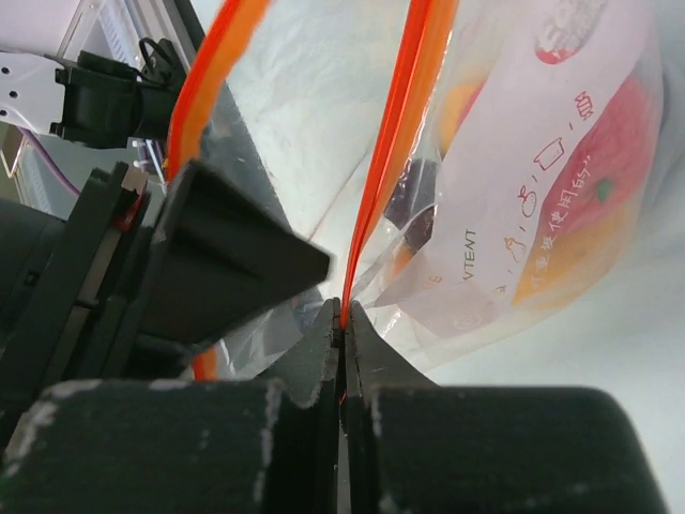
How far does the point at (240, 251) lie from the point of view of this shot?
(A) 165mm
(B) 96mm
(A) 165mm

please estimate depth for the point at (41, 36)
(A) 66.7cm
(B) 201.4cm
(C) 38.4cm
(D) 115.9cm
(A) 66.7cm

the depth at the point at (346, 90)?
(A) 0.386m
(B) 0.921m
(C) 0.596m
(A) 0.386m

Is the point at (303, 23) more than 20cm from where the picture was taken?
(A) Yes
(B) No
(A) Yes

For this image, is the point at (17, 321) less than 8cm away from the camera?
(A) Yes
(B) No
(B) No

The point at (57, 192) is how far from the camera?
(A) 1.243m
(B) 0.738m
(B) 0.738m

